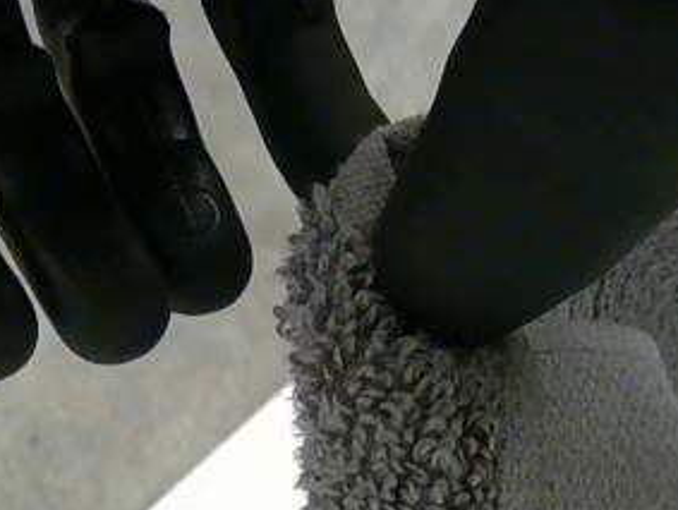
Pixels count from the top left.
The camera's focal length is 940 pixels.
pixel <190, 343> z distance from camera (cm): 70
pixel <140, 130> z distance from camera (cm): 14
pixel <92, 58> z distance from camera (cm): 14
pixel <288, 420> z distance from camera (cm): 69
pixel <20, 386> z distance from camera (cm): 65
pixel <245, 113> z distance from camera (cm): 72
